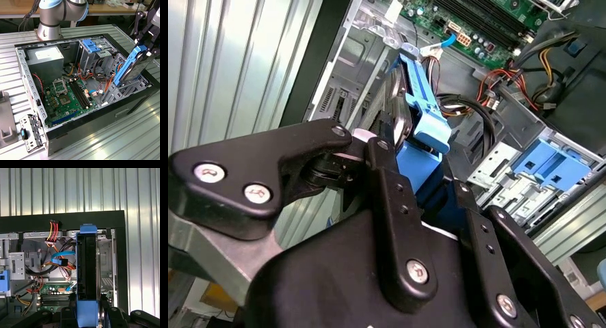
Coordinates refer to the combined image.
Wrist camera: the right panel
Find the depth of the disk at <422, 103>. Tell me briefly.
Answer: Close to 0.16 meters.
So how far away from us is the spot at <402, 27> in this picture? Tell me briefly.
Answer: Its depth is about 0.37 meters.
At what distance from the camera does the spot at <263, 157> appear? Tell me briefly.
Answer: 0.08 meters.
